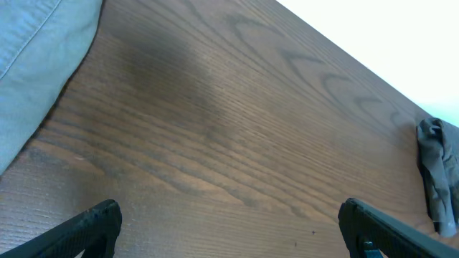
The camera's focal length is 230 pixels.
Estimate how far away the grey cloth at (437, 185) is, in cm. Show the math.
Actual size ≈ 26.7 cm
Edge pixels: (437, 118), (437, 231)
Apparent size = 231 − 118 = 113 px
Depth = focal length × actual size ÷ apparent size = 230 × 26.7 ÷ 113 = 54.3 cm
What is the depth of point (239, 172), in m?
0.299
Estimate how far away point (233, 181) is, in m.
0.292
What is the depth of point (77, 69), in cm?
22.7
